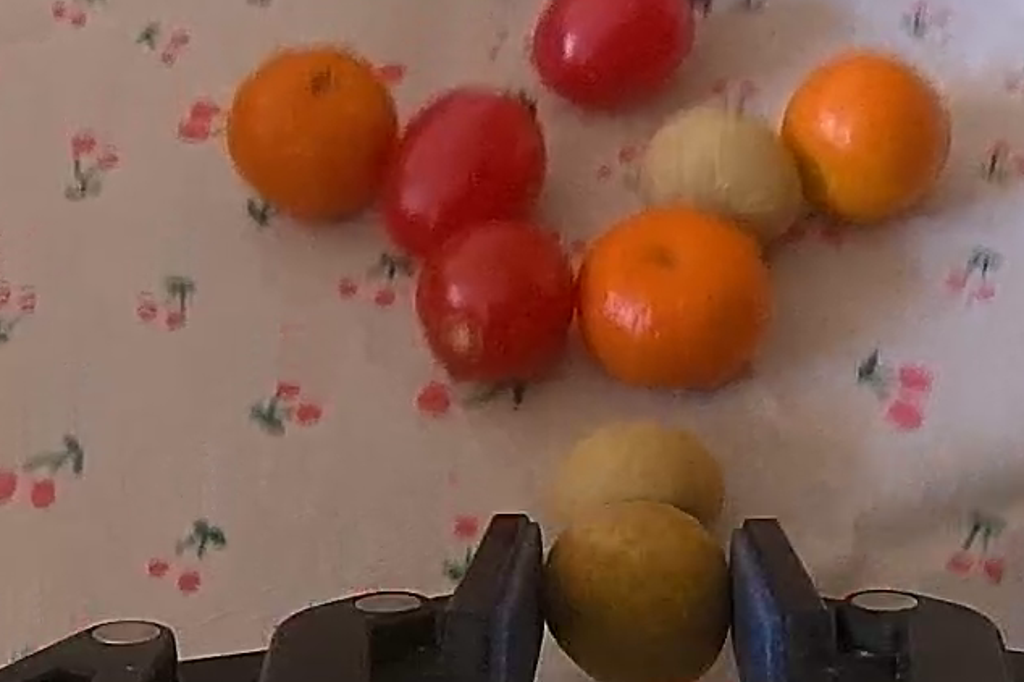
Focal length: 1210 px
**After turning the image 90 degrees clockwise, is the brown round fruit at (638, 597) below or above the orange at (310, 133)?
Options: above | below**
below

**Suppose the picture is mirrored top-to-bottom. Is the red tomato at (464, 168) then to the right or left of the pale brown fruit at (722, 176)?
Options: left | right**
left

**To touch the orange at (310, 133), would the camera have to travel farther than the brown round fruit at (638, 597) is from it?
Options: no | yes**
yes

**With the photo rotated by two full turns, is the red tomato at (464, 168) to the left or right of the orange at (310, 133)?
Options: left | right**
right

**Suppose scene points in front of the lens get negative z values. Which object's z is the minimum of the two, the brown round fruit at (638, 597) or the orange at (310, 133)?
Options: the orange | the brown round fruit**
the orange

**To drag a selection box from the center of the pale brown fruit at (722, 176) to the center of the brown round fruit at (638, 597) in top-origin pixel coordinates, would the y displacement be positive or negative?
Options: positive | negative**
positive

